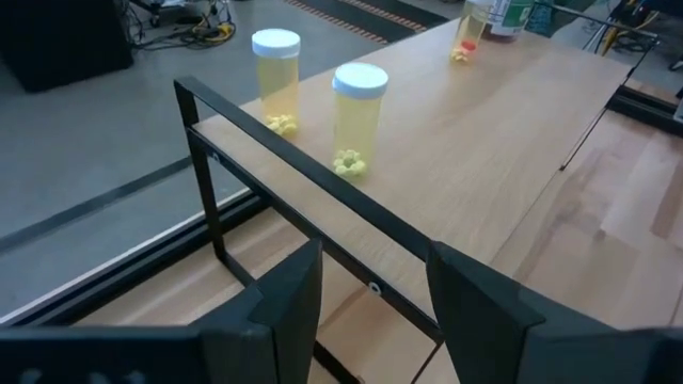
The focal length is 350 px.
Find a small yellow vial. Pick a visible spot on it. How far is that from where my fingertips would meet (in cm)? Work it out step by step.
Where the fingertips would meet: at (376, 255), depth: about 11.0 cm
Small yellow vial: at (275, 43), depth: about 18.4 cm
Ahead = object depth - fingertip depth = 18.4 - 11.0 = 7.4 cm
Right of the fingertips: about -4.7 cm
Down from the fingertips: about -10.0 cm
Straight-line distance = sqrt(ahead^2 + right^2 + down^2) = sqrt(7.4^2 + (-4.7)^2 + (-10.0)^2) = 13.3 cm
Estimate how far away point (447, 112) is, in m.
0.269
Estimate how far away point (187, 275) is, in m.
0.309
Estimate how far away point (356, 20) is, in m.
3.080
